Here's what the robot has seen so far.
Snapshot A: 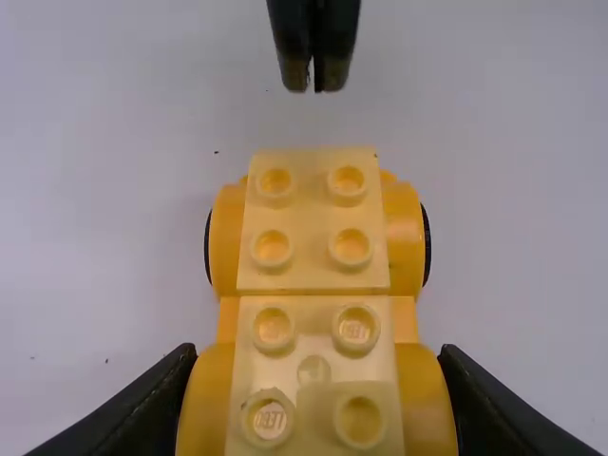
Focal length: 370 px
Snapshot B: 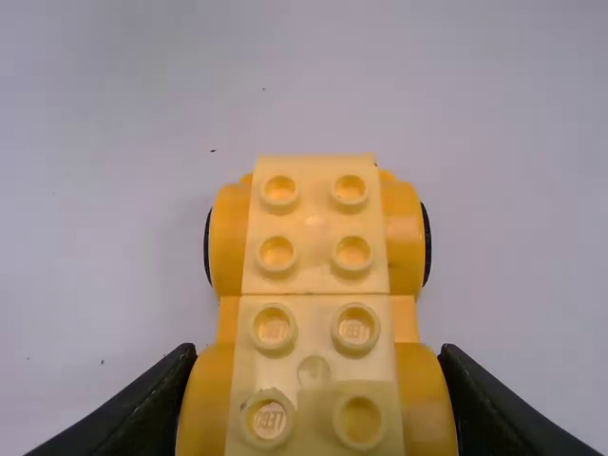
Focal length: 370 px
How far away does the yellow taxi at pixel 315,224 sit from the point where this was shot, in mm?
84 mm

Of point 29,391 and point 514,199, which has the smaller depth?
point 29,391

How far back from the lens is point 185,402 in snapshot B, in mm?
75 mm

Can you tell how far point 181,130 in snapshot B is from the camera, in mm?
152 mm

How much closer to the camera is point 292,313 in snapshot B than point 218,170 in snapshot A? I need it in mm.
70 mm

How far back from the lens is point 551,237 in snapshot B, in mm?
125 mm

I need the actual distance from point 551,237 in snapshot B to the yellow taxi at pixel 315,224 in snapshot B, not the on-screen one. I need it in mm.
90 mm

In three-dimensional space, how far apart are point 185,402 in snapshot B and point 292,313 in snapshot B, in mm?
29 mm

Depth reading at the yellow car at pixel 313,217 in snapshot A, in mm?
84 mm

